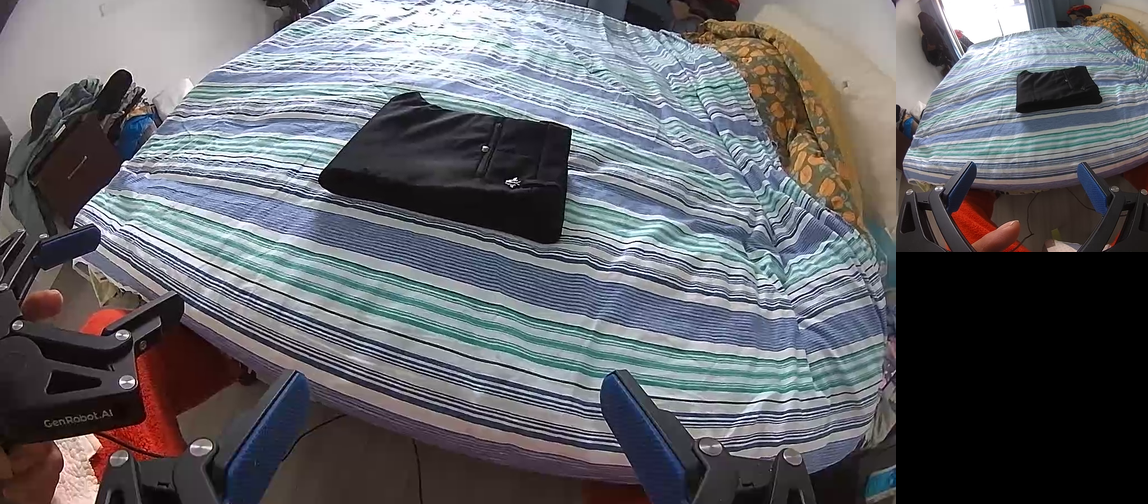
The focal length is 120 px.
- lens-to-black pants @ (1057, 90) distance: 15 inches.
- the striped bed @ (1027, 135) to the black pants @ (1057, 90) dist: 7 inches.
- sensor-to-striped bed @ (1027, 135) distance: 14 inches.
